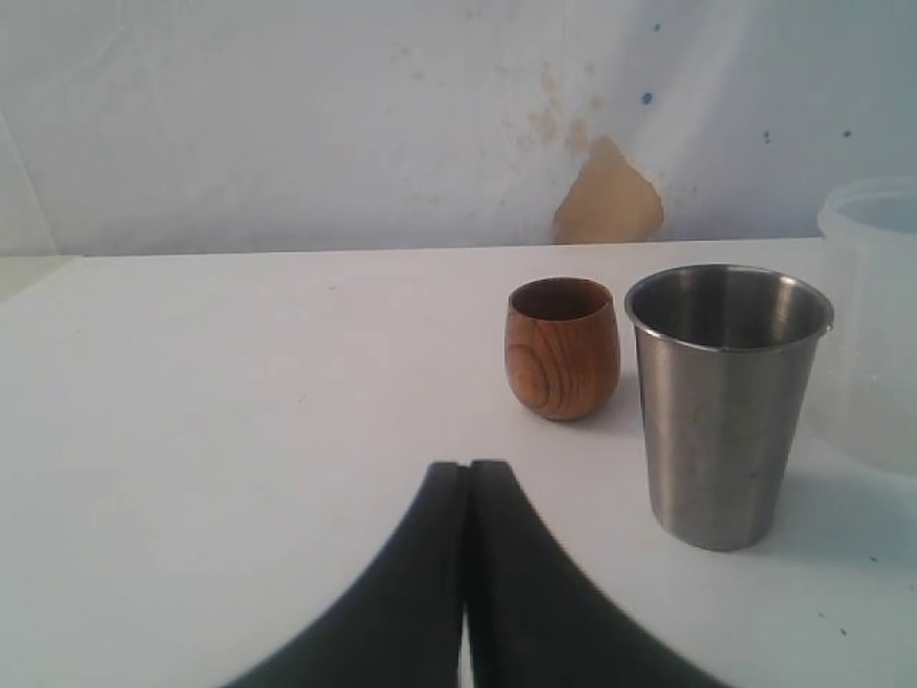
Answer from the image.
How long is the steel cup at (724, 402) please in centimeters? 13.8
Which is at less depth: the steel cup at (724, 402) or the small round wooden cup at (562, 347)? steel cup
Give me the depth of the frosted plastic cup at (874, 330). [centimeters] 36.5
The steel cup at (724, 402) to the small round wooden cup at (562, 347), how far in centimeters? 12.9
